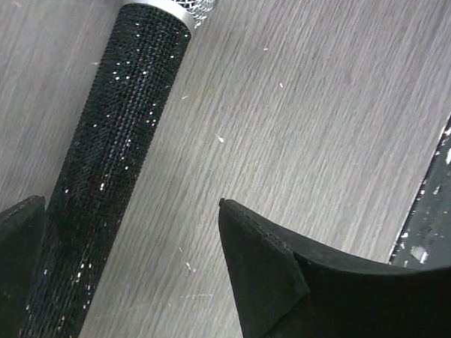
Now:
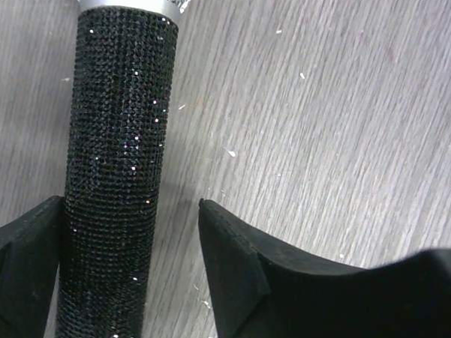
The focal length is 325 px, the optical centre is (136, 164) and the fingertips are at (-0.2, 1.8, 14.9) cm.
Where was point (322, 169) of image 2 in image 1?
[291, 161]
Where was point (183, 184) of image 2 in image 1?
[179, 159]
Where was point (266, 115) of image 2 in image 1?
[250, 112]
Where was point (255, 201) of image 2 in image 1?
[236, 181]
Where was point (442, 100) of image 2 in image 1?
[386, 118]
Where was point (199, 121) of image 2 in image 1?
[197, 110]
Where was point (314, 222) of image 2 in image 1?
[282, 204]
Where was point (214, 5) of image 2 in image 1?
[217, 22]
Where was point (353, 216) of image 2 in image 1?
[313, 203]
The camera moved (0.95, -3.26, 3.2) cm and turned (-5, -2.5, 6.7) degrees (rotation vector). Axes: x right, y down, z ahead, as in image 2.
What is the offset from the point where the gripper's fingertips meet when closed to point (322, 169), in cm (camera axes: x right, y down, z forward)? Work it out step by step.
In image 1: (291, 161)
Lens distortion: small
With the camera's turn undone = (291, 161) rotated by (5, 2.5, -6.7) degrees = (307, 113)
Parallax in y = 113 − 169 = -56 px
Pixels from centre = 113 − 164 = -51 px
Depth = (focal length × move down − pixels from centre × move ahead) ÷ parallax = (325 × (-3.26) − (-51) × 3.2) ÷ (-56) = (-1059.5 − (-163.2)) ÷ (-56) = -896.3 ÷ (-56) = 16.0 cm
Right of the camera = (x − centre x) × depth ÷ focal length = (322 − 136) × 16.0 ÷ 325 = 9.2 cm
Down from the camera = (y − centre y) × depth ÷ focal length = (169 − 164) × 16.0 ÷ 325 = 0.2 cm
Offset = (right, down, depth) − fingertips = (9.2, 0.2, 16.0) − (-0.2, 1.8, 14.9) = (9.4, -1.6, 1.1) cm
Between the fingers? no
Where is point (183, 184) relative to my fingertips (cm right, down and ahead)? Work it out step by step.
In image 1: (179, 159)
Lens distortion: small
With the camera's turn undone = (179, 159) rotated by (5, 2.5, -6.7) degrees = (191, 125)
Parallax in y = 125 − 184 = -59 px
Pixels from centre = 125 − 164 = -39 px
Depth = (focal length × move down − pixels from centre × move ahead) ÷ parallax = (325 × (-3.26) − (-39) × 3.2) ÷ (-59) = (-1059.5 − (-124.8)) ÷ (-59) = -934.7 ÷ (-59) = 15.8 cm
Right of the camera = (x − centre x) × depth ÷ focal length = (183 − 136) × 15.8 ÷ 325 = 2.3 cm
Down from the camera = (y − centre y) × depth ÷ focal length = (184 − 164) × 15.8 ÷ 325 = 1.0 cm
Offset = (right, down, depth) − fingertips = (2.3, 1.0, 15.8) − (-0.2, 1.8, 14.9) = (2.5, -0.8, 0.9) cm
Between the fingers? maybe
